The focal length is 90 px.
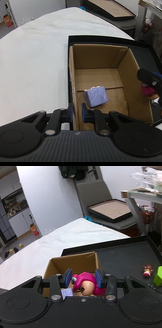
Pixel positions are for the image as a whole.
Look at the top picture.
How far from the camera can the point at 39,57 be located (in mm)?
301

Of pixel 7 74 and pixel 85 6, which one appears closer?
pixel 7 74

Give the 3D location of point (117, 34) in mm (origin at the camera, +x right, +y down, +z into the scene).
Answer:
(180, -224, 388)

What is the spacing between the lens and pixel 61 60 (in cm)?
29.8

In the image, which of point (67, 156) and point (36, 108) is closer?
point (67, 156)

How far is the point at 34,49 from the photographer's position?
0.32 m

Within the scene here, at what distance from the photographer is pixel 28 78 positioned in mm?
260

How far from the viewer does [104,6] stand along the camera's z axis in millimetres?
558

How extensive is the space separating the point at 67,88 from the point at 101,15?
22.97 inches

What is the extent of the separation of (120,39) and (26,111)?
0.41 meters

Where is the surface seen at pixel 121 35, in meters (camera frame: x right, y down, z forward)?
(0.204, -0.227, 0.389)

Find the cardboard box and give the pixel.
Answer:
[74, 80]

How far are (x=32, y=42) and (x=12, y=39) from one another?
6.58 inches

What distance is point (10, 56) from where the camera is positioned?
304 millimetres

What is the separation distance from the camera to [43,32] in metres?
0.38

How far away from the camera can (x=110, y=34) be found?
0.39 m

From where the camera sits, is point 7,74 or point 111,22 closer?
point 7,74

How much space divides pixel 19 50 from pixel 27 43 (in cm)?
5.2
